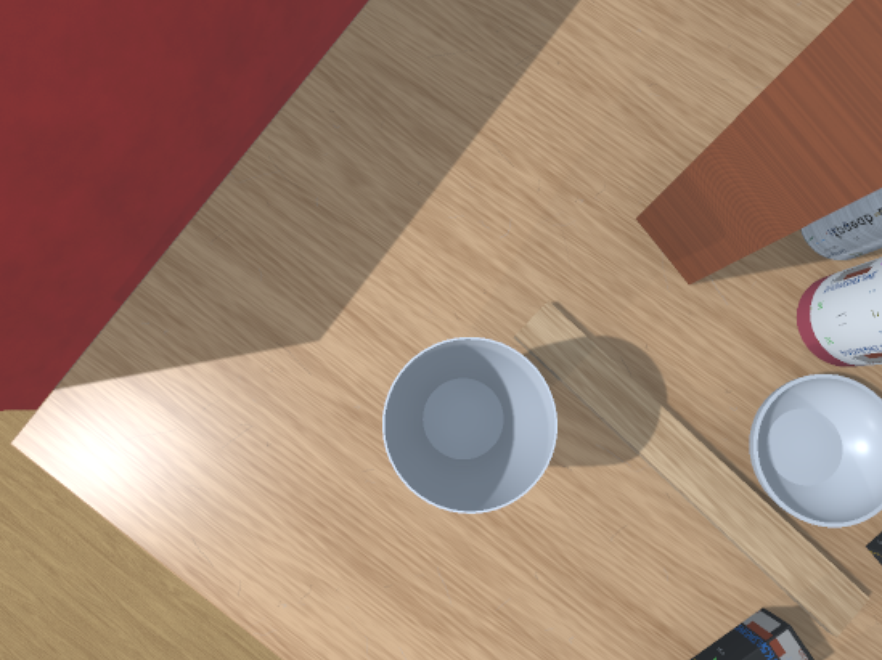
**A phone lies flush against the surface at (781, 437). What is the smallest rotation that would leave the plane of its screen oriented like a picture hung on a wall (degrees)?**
90 degrees

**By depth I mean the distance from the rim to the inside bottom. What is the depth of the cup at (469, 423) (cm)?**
11.6 cm

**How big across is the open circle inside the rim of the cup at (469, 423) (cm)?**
7.9 cm

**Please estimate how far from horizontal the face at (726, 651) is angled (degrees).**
90 degrees

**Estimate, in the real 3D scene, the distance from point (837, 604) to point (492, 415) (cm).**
24.7 cm

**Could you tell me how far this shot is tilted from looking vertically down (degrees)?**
8 degrees

